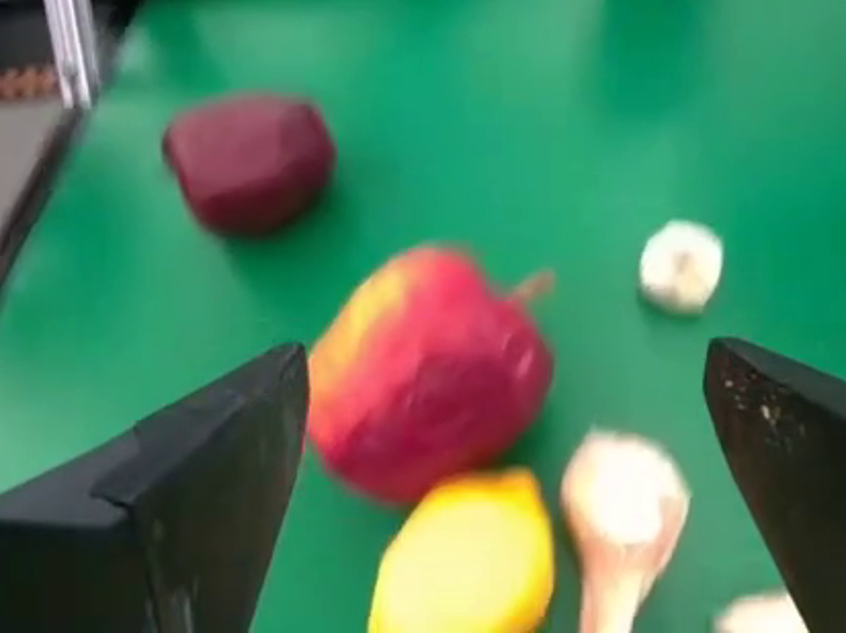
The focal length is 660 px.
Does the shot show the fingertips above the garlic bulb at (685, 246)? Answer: no
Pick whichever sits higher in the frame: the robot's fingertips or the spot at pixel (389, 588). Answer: the robot's fingertips
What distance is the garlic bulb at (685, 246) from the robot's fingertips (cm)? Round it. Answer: 18
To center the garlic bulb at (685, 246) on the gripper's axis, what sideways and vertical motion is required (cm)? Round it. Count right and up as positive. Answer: 9, -3
